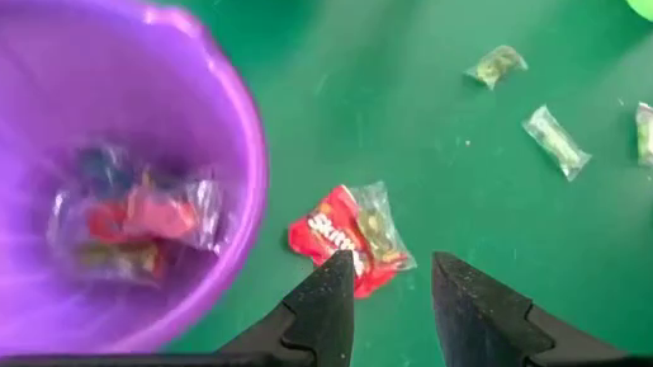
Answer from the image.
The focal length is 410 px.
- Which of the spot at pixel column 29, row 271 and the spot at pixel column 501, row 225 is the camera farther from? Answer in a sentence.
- It's the spot at pixel column 501, row 225.
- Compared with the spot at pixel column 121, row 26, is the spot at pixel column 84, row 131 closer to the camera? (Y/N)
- N
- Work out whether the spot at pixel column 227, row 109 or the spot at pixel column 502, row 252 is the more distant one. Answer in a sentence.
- The farther one is the spot at pixel column 502, row 252.
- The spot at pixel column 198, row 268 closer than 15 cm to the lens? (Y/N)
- N
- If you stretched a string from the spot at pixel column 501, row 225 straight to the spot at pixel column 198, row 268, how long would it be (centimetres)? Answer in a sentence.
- It's about 26 cm.
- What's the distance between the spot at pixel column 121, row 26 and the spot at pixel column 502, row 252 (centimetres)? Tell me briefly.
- Just about 33 cm.
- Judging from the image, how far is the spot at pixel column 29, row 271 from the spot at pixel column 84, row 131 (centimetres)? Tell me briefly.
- Somewhere around 9 cm.
